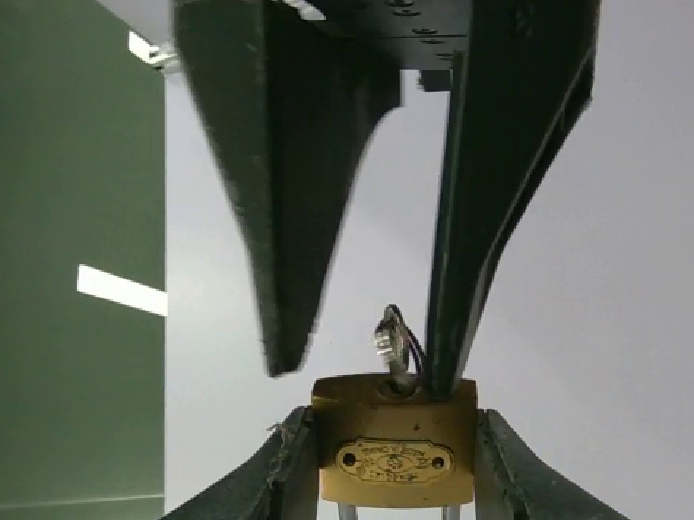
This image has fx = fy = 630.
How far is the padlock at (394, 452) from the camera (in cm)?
14.5
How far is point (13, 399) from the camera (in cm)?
141.9
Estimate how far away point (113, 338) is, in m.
1.38
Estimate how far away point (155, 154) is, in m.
1.46
